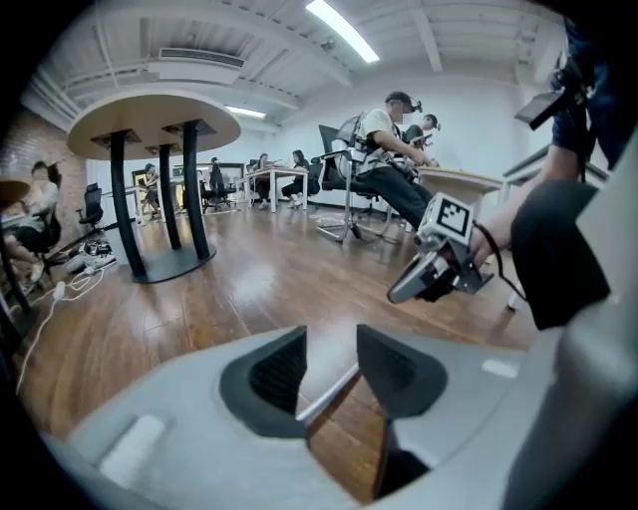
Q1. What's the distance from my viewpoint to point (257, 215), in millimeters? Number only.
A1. 2143

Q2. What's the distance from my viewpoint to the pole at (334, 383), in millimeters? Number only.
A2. 261

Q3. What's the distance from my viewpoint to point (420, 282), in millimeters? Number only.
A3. 193

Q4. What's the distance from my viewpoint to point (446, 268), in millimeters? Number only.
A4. 186

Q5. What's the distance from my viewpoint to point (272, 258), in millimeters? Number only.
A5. 808

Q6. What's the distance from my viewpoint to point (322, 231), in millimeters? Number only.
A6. 1269

